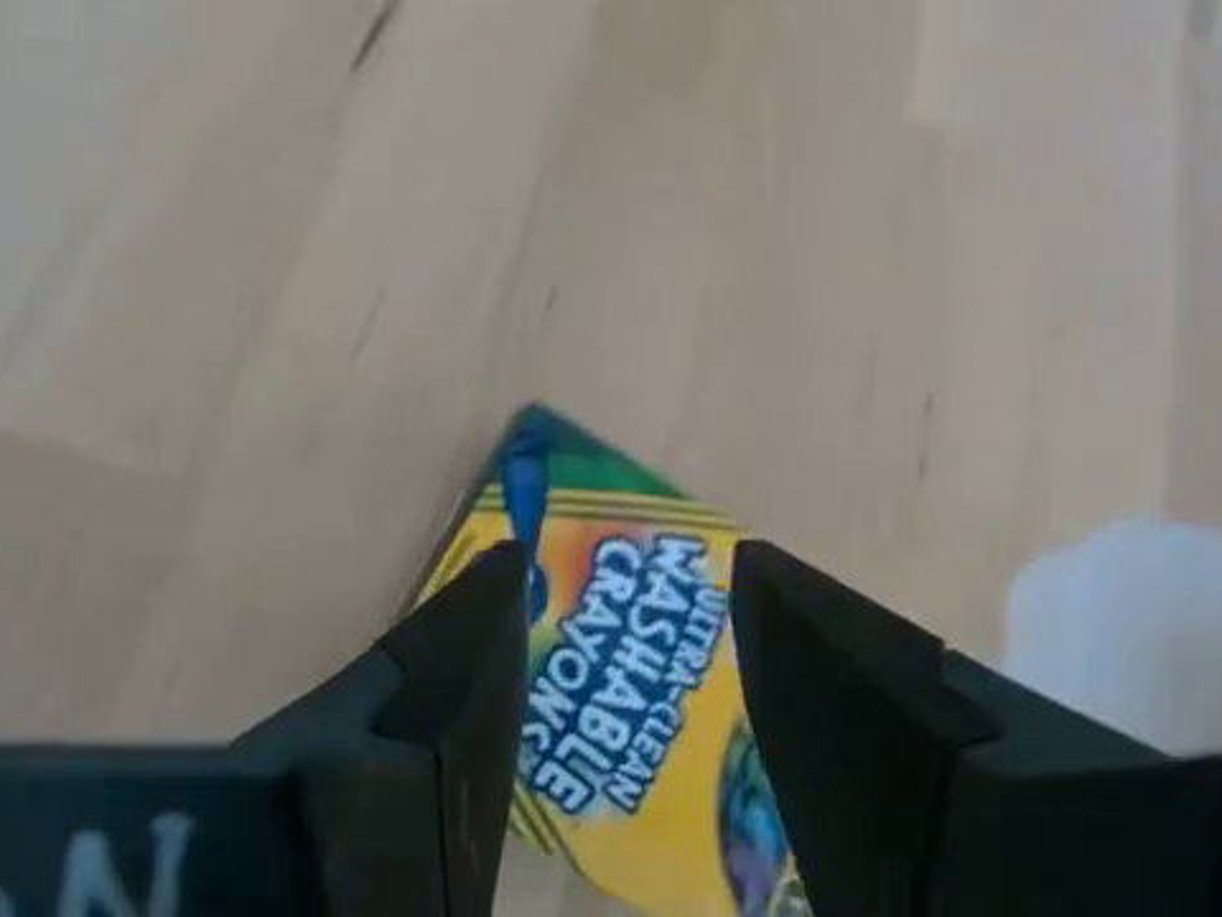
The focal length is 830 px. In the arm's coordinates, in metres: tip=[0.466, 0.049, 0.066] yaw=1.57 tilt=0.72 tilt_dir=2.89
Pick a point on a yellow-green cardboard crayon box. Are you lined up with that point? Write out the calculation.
Yellow-green cardboard crayon box: pixel (622, 668)
Spot straight below the gripper: (557, 634)
Error right in the image ≈ 0.011 m
Error up in the image ≈ -0.006 m
Image right, in the arm's axes = (cos(yaw), sin(yaw)) = (cos(1.57), sin(1.57)) = (0.001, 1.000)
Image up, in the arm's axes = (-sin(yaw), cos(yaw)) = (-1.000, 0.001)
Move = error right * image right + error up * image up = 0.011 * (0.001, 1.000) + (-0.006) * (-1.000, 0.001) = (0.006, 0.011) m
Target = tip + move = (0.466, 0.049) + (0.006, 0.011) = (0.472, 0.060) m
Length of the move = sqrt(0.006^2 + 0.011^2) = 0.013 m
Lined up (within 0.02 m)? 0.013 < 0.02, so yes
